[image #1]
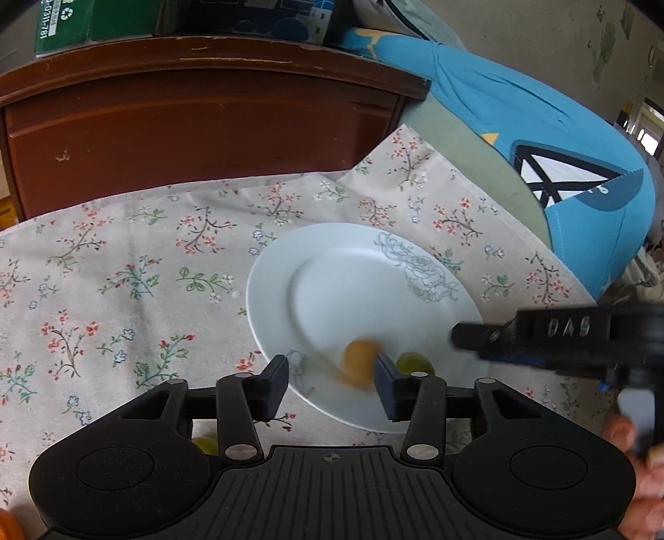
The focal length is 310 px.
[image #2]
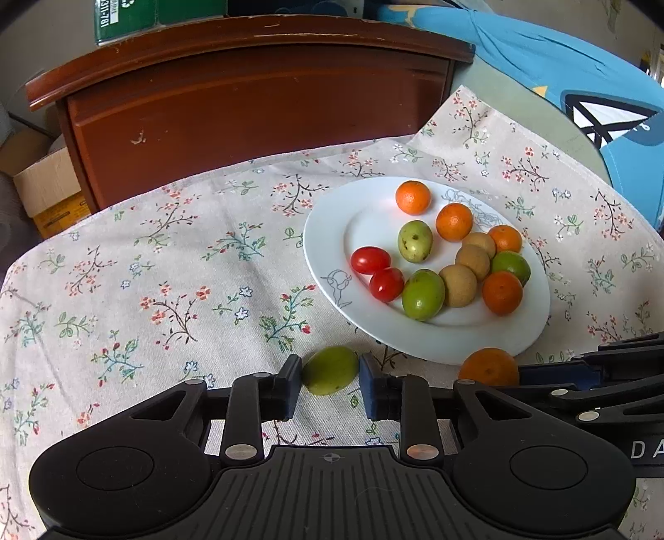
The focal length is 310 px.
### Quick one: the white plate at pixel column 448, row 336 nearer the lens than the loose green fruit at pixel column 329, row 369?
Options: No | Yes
No

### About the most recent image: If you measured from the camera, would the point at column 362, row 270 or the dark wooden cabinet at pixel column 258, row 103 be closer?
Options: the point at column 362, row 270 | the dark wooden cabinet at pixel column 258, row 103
the point at column 362, row 270

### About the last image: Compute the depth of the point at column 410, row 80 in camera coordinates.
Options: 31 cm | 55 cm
31 cm

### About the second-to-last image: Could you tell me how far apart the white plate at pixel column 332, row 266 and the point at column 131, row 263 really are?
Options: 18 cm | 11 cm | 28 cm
18 cm

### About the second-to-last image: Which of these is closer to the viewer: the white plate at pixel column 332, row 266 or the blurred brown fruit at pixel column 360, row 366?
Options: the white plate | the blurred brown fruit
the blurred brown fruit

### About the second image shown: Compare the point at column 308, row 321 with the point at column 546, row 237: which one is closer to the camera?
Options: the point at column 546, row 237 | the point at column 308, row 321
the point at column 308, row 321

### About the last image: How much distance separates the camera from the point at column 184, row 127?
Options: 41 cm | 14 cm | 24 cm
24 cm

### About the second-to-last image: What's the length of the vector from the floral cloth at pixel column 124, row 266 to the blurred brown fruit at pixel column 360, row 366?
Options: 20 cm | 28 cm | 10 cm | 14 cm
20 cm

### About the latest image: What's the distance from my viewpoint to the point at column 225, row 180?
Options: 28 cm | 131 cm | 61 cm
28 cm

